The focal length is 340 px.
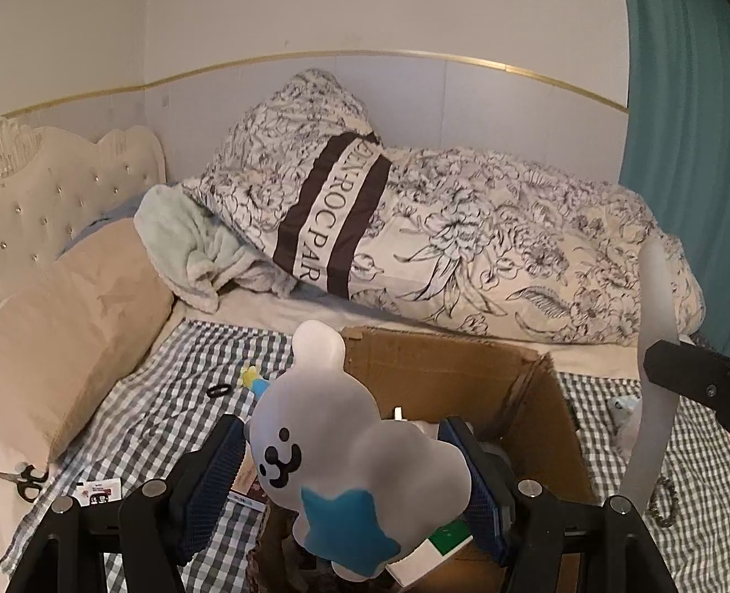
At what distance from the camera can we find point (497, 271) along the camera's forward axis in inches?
21.23

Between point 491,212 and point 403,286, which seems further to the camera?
point 491,212

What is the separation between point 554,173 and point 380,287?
591 mm

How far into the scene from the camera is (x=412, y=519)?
68mm

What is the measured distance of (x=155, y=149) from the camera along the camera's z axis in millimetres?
1266

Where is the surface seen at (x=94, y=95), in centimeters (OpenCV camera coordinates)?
(-109.1, -90.0, 90.4)

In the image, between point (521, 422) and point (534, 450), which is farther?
point (521, 422)

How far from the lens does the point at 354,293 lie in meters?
0.556

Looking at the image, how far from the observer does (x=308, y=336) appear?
0.097 meters

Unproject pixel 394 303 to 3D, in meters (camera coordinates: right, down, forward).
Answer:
(0.047, 0.010, 0.552)

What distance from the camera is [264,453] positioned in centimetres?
8.4

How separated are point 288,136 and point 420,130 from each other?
0.625 m

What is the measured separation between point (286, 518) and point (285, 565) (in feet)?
0.154

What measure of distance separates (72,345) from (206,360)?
0.709ft

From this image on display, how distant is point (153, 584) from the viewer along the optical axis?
3.5 cm

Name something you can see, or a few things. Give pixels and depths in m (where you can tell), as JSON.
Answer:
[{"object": "open cardboard box", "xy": [464, 363], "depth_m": 0.337}, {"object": "white plush toy", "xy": [353, 451], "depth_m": 0.074}, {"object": "floral quilt", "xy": [520, 263], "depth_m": 0.541}, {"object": "bead string", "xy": [664, 501]}, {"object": "black hair tie", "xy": [218, 390]}, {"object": "small card", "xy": [101, 492], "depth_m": 0.250}]

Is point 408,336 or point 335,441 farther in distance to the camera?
point 408,336

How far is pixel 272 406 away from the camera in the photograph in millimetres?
86
